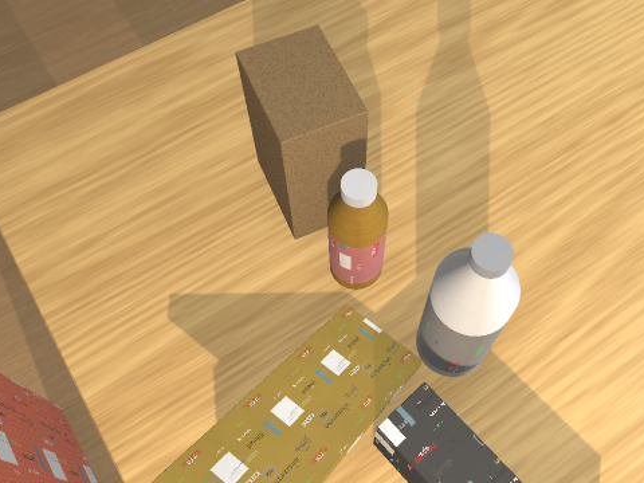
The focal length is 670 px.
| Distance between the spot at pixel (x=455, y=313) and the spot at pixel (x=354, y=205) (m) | 0.120 meters |
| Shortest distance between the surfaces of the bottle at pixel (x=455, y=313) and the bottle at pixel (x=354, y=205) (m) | 0.063 meters |
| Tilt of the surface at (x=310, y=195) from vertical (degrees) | 0 deg |
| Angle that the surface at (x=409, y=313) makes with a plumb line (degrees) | 90 deg |
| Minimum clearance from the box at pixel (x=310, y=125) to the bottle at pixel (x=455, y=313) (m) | 0.132 meters |
